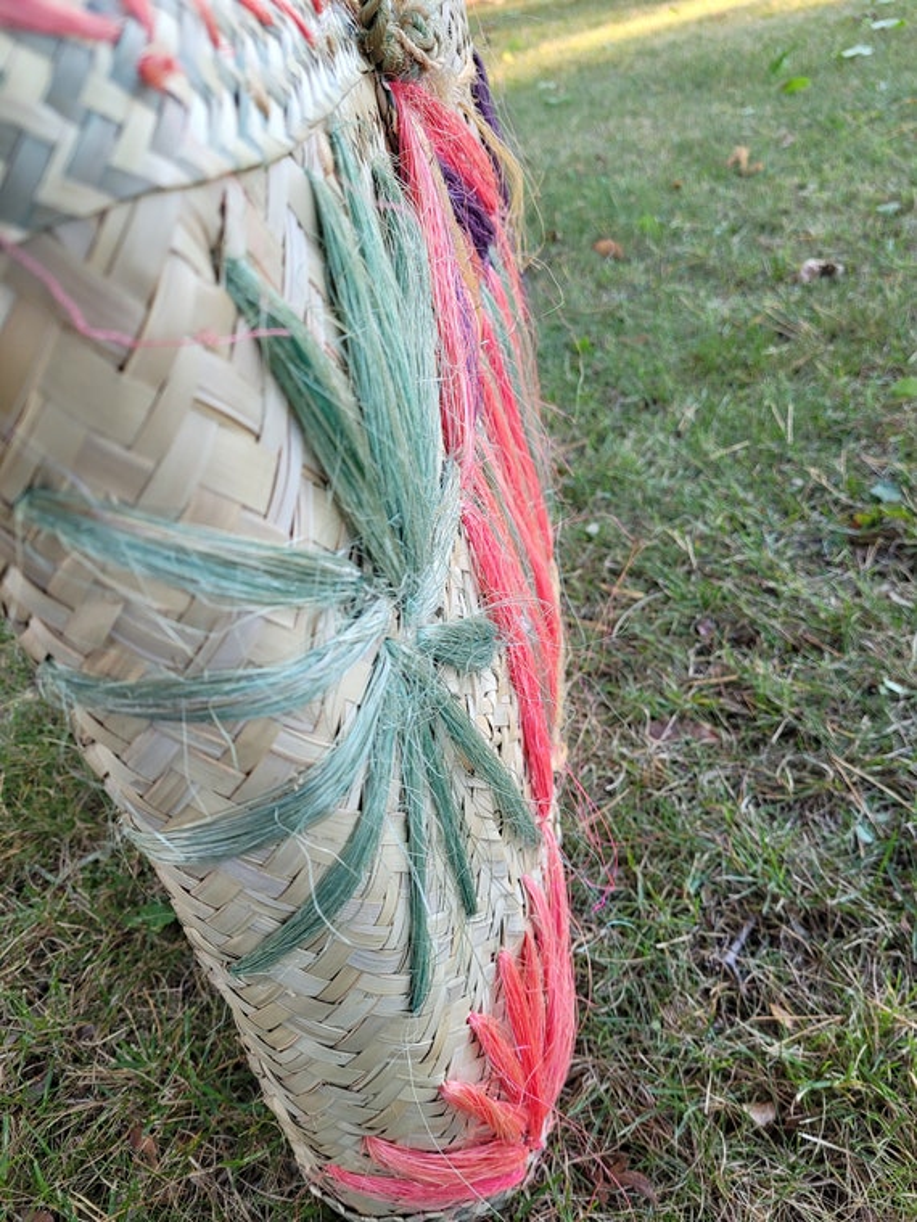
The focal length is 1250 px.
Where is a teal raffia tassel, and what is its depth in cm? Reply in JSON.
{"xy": [359, 587], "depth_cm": 31.3}
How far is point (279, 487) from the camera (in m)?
0.29
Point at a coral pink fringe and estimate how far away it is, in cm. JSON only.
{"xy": [509, 1081], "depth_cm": 41.7}
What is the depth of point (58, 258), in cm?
25.1
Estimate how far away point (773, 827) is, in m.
0.57
